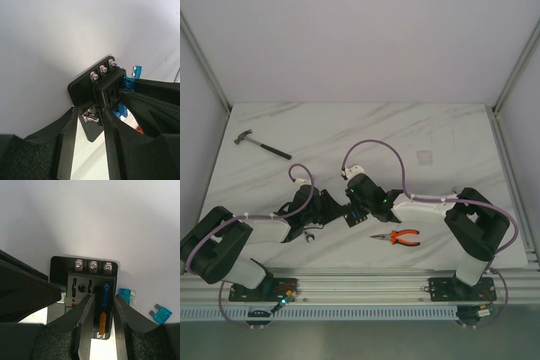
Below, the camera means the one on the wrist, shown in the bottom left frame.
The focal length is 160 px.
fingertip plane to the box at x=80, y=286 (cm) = 0.8
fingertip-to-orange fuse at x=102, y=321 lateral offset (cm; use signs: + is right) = 0.2
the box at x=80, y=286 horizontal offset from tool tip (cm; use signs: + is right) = -1.9
